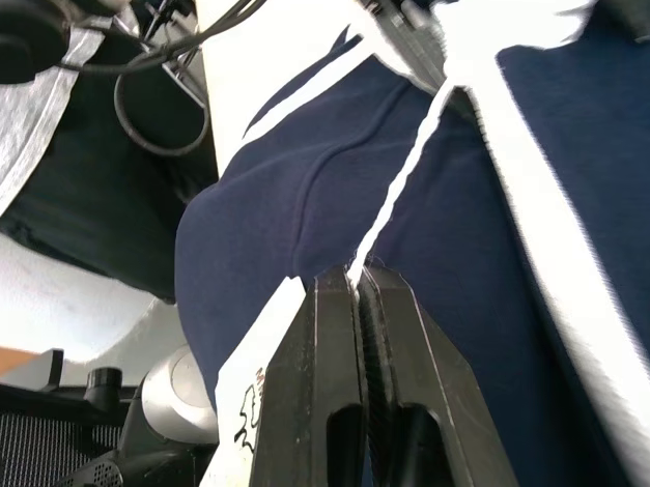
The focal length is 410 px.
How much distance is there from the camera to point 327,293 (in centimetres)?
7.6

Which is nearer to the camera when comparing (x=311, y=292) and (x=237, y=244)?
(x=311, y=292)

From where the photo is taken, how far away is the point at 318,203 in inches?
5.30

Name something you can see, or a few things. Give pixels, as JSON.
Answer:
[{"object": "thin white zipper strip", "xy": [398, 180]}]

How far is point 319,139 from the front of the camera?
15.9 centimetres

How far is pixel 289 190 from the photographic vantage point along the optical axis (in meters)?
0.145

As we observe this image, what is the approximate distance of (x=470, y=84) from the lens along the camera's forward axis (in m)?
0.111

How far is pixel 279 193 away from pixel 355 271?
6.7 cm

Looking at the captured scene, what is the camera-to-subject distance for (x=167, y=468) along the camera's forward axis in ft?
0.924

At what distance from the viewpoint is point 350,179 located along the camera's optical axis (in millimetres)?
134

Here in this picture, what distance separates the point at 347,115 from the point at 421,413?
0.124 meters

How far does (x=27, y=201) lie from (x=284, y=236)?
1.904 ft

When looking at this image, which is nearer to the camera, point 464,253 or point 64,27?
point 464,253

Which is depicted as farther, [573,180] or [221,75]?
[221,75]

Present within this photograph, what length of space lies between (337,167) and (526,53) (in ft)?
0.211

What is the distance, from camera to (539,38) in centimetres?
11.8

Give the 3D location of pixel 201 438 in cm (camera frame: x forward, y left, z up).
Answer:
(31.8, 9.7, -15.3)

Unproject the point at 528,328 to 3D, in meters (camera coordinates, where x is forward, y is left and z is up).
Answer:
(0.099, -0.049, -0.021)
